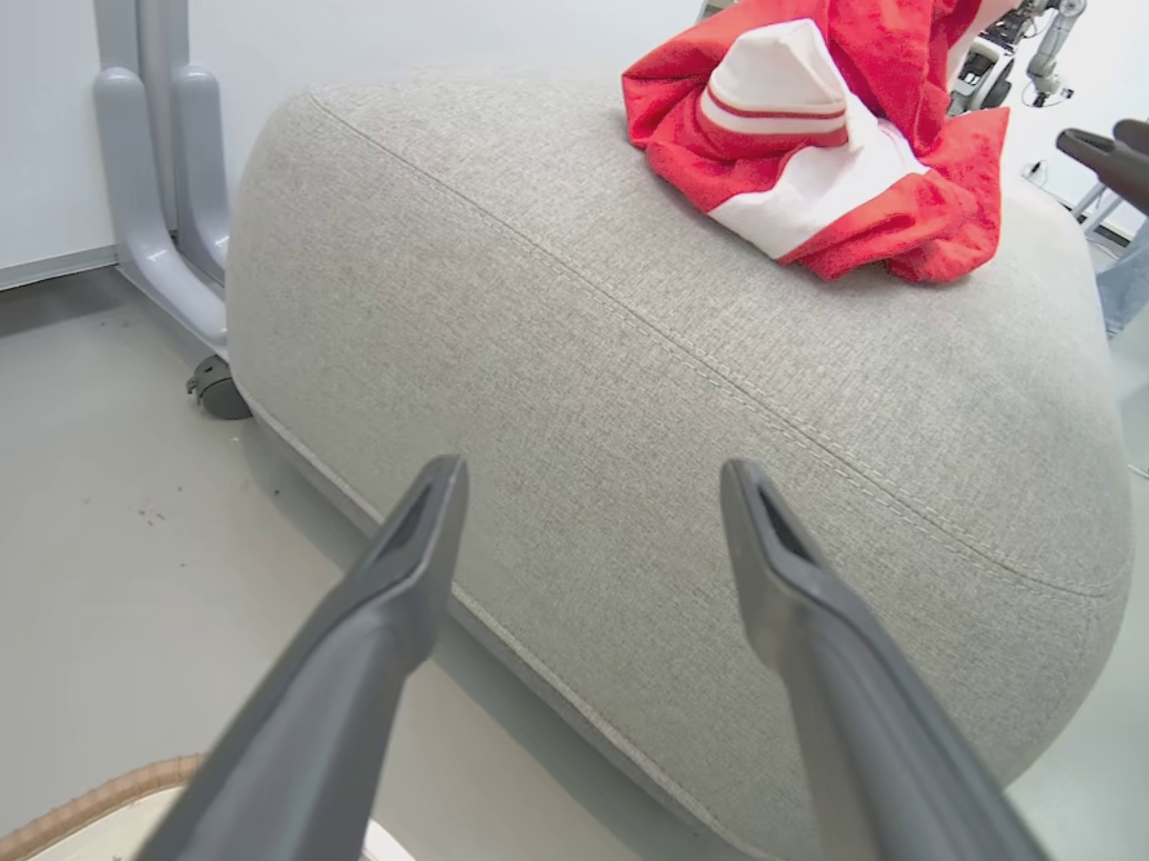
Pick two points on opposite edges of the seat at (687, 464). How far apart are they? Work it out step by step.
Actual span ≈ 52.6 cm
Opposite edges: (229, 346), (1129, 578)
Span in the image = √((1129 − 229)² + (578 − 346)²) = 929 px
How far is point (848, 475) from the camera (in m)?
0.262
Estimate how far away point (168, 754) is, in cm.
38.9
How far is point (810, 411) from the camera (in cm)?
27.1
